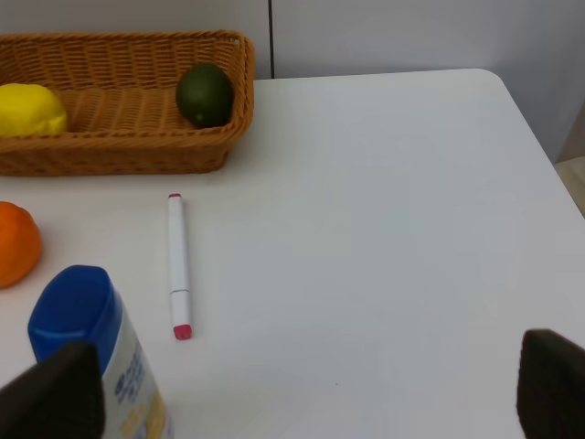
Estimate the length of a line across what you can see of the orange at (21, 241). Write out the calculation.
True size ≈ 5.7 cm
Endpoints: (21, 208), (21, 279)
Apparent size = 279 − 208 = 71 px
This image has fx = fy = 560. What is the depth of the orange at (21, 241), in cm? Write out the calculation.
Distance = focal length × true size / apparent size = 560 × 5.7 / 71 = 45.0 cm
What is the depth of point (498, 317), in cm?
43.5
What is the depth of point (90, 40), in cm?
60.2
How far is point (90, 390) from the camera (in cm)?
11.3
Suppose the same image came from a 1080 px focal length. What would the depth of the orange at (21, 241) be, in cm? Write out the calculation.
Distance = focal length × true size / apparent size = 1080 × 5.7 / 71 = 86.7 cm
